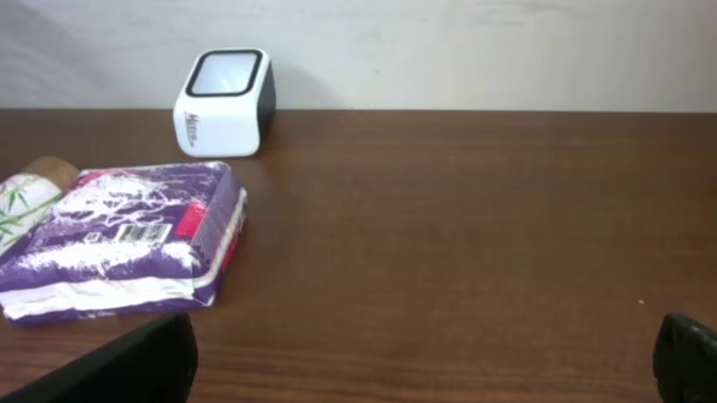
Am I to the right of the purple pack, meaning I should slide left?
yes
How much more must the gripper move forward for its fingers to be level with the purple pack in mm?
175 mm
